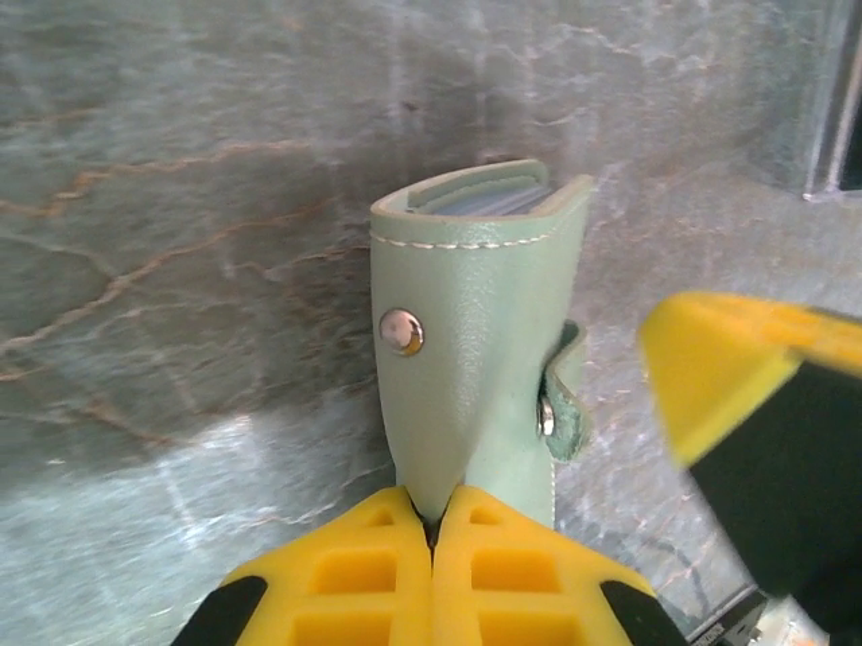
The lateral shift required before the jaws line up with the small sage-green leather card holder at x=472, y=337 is 0.6 cm right.
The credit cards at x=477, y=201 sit 6.0 cm from the gripper's fingertips.
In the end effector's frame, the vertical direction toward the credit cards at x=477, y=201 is up.
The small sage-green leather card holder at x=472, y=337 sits 7.6 cm from the camera.
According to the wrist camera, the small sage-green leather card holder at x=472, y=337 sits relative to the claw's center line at 3.7 cm up.
